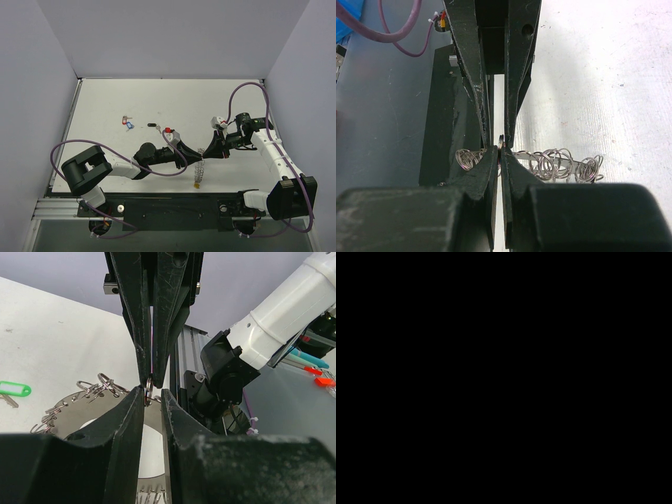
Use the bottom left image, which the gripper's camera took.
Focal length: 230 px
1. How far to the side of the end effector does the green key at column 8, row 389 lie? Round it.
It comes to 21 centimetres to the left.
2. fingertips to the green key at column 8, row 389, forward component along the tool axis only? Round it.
10 centimetres or so.
